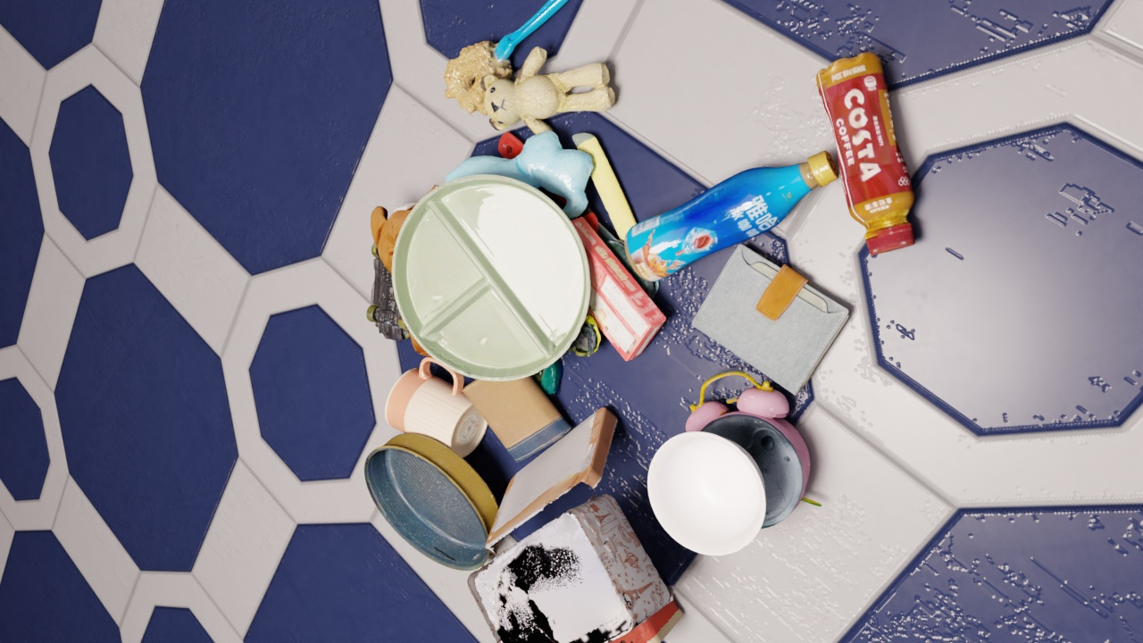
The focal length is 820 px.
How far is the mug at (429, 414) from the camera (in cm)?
103.1
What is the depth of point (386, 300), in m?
1.054
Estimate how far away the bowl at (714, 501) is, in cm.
78.6
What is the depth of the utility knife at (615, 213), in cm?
90.5
